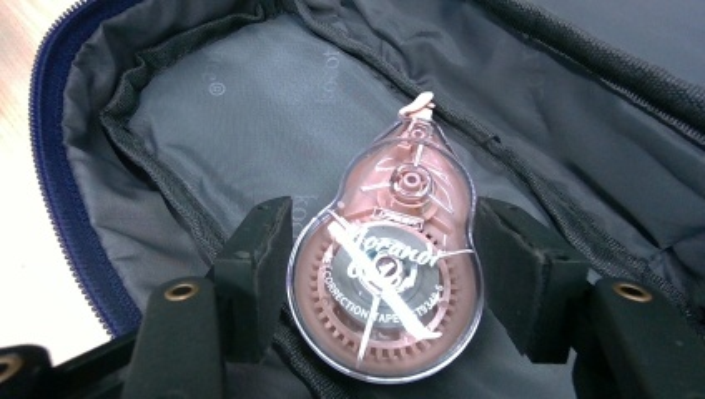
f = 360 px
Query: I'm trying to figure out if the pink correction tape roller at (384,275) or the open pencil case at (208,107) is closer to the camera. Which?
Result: the pink correction tape roller
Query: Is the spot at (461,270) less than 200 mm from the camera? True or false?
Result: true
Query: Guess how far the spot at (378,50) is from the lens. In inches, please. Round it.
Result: ~6 in
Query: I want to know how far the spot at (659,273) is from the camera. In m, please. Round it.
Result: ~0.11 m
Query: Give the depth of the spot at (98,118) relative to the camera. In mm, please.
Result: ~125 mm
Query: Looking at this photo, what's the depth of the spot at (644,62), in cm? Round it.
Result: ~9 cm
